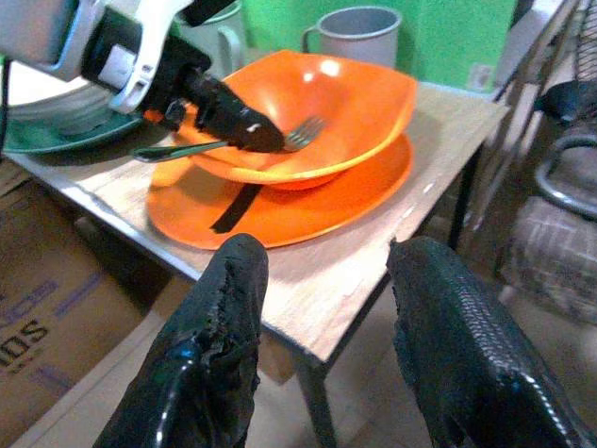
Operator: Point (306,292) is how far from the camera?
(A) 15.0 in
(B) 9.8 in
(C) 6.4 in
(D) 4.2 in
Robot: B
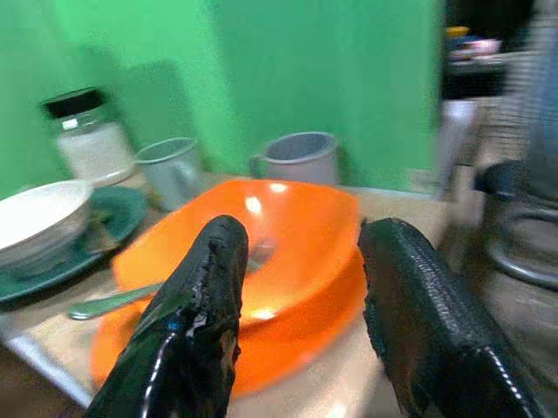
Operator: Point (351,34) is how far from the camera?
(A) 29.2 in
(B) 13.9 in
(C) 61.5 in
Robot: B
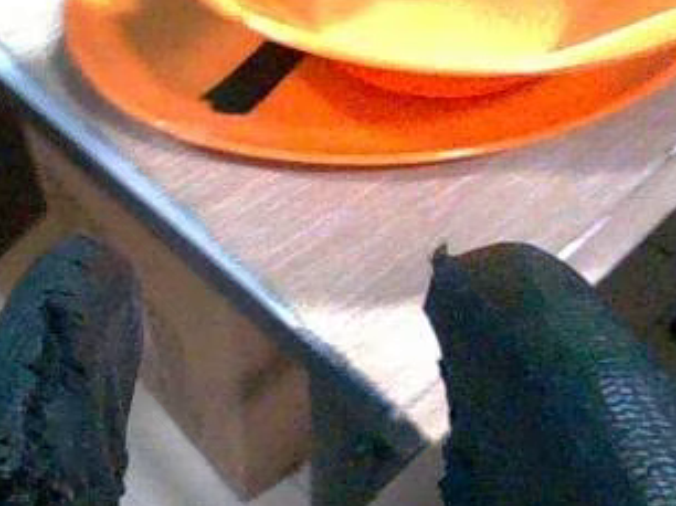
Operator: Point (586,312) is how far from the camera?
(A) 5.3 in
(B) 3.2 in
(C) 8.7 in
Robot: B
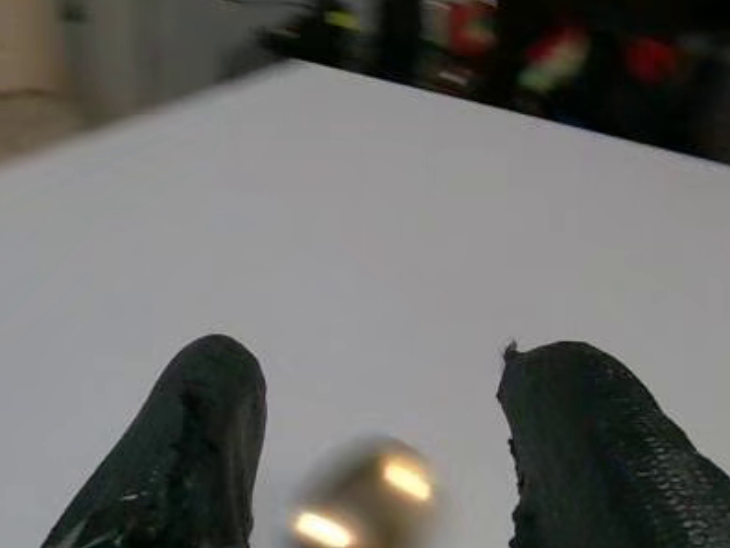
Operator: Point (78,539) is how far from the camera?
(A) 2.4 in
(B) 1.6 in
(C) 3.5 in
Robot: A
